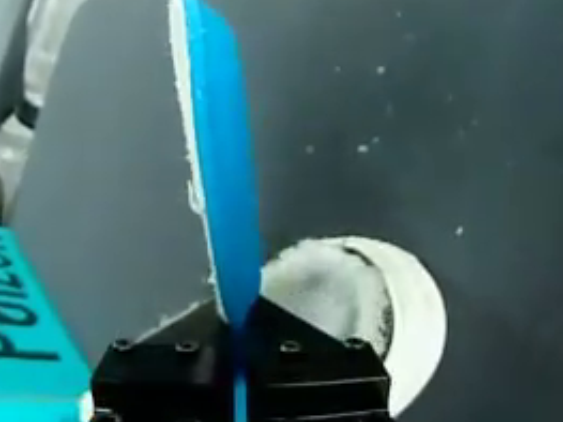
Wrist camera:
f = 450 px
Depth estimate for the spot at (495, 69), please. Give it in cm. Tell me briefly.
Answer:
Roughly 18.0 centimetres.
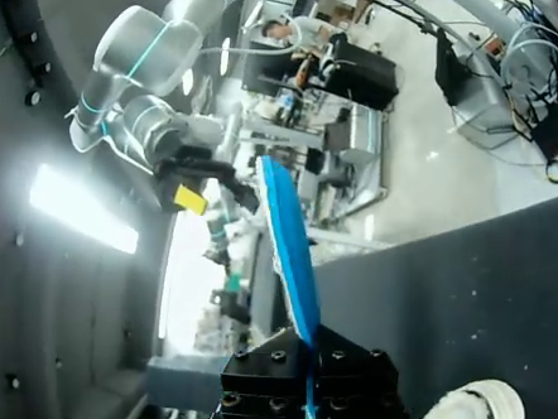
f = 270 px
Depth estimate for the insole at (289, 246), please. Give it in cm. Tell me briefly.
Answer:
Roughly 9.5 centimetres.
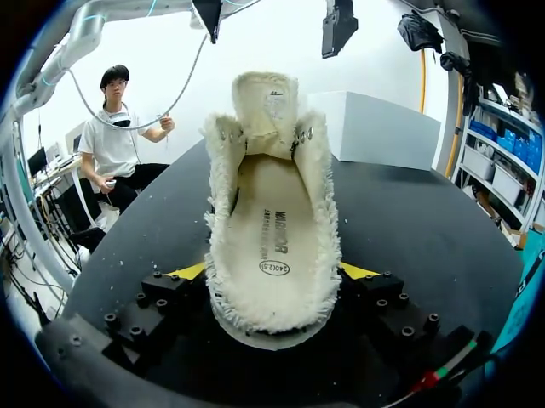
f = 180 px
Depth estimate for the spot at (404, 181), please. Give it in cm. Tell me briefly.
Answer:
Roughly 26.9 centimetres.
